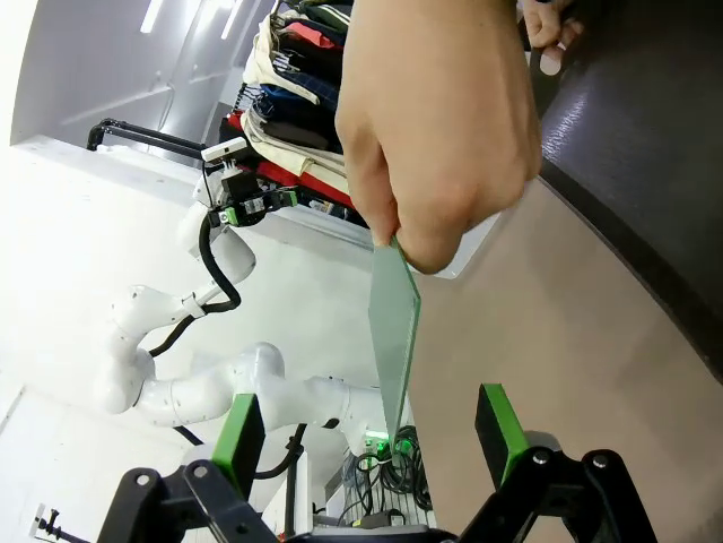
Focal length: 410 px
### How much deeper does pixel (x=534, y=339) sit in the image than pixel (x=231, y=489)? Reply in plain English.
0.34 m, approximately.

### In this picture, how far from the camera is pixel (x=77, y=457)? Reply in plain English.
It's roughly 2.13 m from the lens.

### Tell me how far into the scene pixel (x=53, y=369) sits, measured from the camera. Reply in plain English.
Around 2.16 m.

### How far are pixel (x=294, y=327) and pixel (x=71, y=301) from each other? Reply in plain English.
Around 1.31 m, point to point.

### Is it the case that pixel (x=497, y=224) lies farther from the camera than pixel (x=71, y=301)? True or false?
false

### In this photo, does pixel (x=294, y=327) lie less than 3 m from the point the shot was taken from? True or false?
true

